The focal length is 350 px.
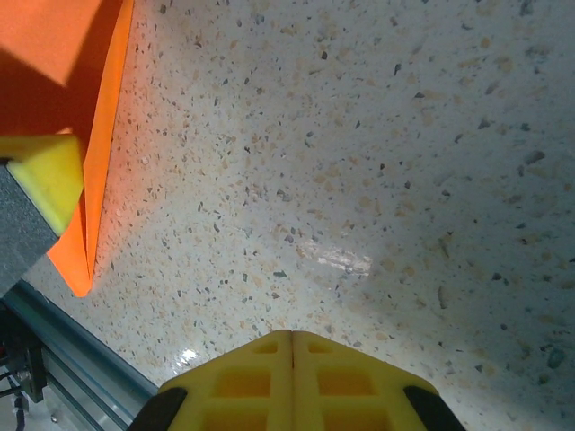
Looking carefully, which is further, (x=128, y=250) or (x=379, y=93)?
(x=128, y=250)

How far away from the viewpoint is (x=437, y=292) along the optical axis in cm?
9.3

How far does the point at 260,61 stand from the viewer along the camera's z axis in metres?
0.113

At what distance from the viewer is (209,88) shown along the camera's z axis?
12.8cm

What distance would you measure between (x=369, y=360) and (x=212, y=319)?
0.097 m

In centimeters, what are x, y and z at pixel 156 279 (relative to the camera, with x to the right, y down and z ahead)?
(-6.6, 3.0, 17.6)

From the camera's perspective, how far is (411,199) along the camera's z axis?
93mm

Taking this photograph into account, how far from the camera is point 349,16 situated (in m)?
0.093

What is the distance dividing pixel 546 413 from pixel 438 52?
0.090 meters

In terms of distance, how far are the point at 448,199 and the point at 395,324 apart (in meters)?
0.040

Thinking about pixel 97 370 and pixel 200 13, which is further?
pixel 97 370

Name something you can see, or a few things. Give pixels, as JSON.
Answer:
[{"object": "paper", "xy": [55, 36]}]

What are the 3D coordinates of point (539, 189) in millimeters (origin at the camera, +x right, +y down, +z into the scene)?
(54, -6, 76)

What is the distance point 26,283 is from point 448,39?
369mm

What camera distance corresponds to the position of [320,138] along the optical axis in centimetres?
10.5

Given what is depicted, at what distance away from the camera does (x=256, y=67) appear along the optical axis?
11.4 centimetres

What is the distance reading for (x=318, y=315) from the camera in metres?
0.119

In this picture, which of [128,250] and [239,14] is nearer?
[239,14]
